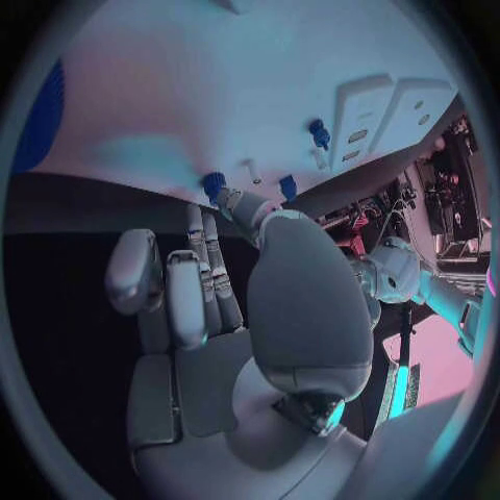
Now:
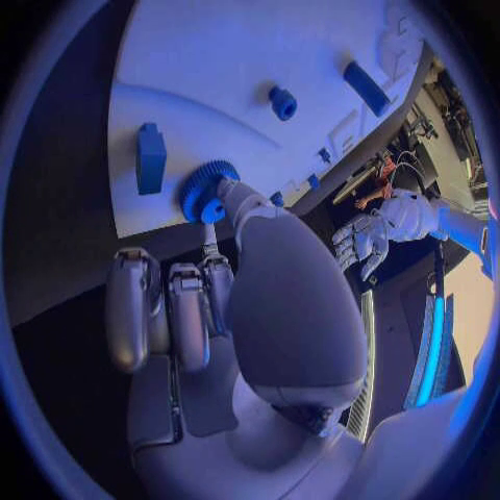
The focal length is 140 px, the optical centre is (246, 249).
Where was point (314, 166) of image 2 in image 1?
[295, 156]
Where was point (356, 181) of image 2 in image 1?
[328, 224]
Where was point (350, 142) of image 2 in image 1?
[358, 145]
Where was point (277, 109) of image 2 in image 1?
moved
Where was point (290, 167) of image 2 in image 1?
[245, 114]
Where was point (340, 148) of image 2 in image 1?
[344, 143]
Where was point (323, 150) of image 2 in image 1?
[319, 123]
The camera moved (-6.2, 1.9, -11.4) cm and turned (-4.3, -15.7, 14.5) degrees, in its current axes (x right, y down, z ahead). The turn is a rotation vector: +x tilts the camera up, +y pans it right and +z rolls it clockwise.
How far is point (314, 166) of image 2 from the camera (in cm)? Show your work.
In image 1: (295, 156)
Lens distortion: too large to triangulate
Depth by eye ≈ 22.4 cm
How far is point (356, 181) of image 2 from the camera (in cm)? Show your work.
In image 1: (328, 224)
Lens distortion: too large to triangulate
Depth by eye ≈ 117.6 cm
